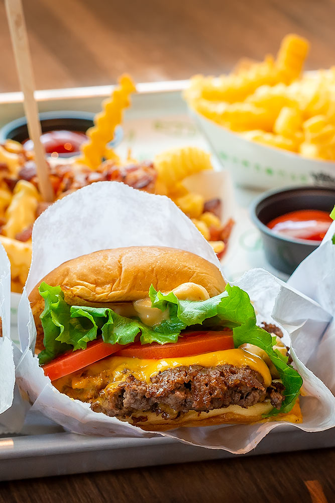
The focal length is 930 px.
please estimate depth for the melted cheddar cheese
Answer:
Around 440 mm
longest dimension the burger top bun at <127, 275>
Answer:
Around 93 mm
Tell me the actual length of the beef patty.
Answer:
Around 89 mm
